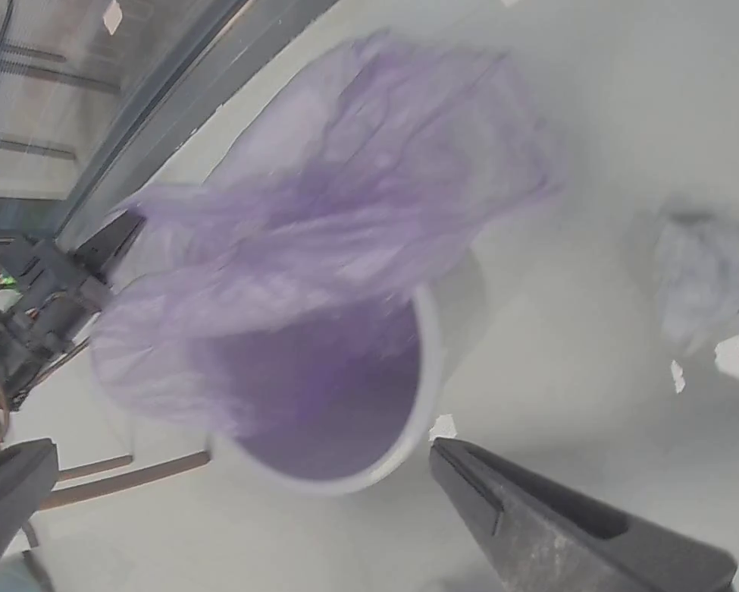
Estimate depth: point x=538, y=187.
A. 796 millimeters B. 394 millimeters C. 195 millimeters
B

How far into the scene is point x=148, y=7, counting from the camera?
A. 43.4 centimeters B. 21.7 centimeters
A

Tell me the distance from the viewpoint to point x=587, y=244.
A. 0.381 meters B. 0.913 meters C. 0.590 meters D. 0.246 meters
A

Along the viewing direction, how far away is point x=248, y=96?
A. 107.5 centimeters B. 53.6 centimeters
B

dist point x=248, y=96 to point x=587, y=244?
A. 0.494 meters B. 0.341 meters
A

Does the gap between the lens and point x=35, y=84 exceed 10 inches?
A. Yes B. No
A

